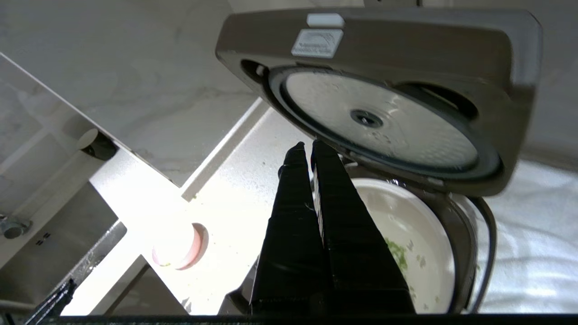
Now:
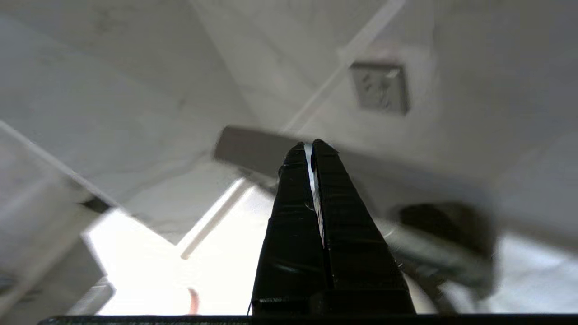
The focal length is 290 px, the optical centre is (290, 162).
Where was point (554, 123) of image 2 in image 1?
out of view
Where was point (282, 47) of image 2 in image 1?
out of view
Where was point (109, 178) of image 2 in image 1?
[108, 110]
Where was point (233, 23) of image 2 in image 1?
out of view
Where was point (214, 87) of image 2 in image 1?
[212, 17]
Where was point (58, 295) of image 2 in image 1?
[68, 240]
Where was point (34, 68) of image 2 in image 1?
out of view
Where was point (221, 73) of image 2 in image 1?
[219, 1]
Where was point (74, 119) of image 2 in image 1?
[65, 44]
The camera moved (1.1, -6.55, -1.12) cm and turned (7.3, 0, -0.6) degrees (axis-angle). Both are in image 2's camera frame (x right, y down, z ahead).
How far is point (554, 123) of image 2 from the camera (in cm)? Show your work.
In image 1: out of view, so can't triangulate
Estimated depth: about 31.2 cm
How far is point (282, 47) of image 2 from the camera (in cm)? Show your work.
In image 1: out of view, so can't triangulate
Estimated depth: about 52.0 cm
